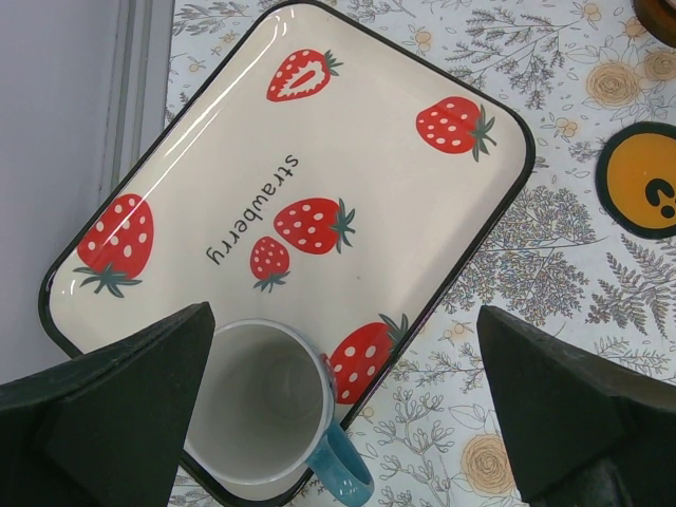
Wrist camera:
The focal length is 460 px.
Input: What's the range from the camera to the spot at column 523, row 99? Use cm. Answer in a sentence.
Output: From the viewpoint of this photo, the spot at column 523, row 99 is 36.1 centimeters away.
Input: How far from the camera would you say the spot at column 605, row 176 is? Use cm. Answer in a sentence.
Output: The distance from the camera to the spot at column 605, row 176 is 33.5 centimeters.
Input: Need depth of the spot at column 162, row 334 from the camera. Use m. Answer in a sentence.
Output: The range from the camera to the spot at column 162, row 334 is 0.112 meters.
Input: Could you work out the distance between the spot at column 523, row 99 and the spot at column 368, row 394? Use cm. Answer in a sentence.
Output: A string stretched from the spot at column 523, row 99 to the spot at column 368, row 394 would measure 26.0 centimeters.
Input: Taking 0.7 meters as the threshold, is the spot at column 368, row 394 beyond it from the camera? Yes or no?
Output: No.
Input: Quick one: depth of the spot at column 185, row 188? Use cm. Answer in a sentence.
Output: The z-distance from the camera to the spot at column 185, row 188 is 38.5 centimeters.
